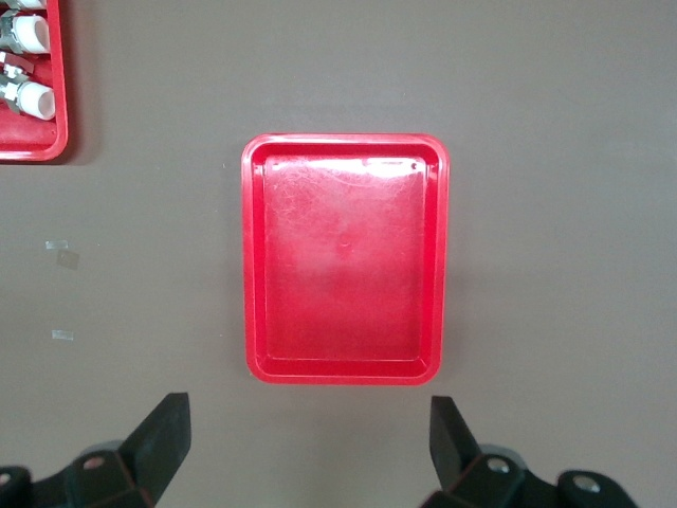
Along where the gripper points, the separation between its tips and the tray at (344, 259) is 15.9 in.
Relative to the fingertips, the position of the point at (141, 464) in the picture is lower.
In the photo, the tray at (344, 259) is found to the right of the gripper.
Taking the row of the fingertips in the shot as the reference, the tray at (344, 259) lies above it.
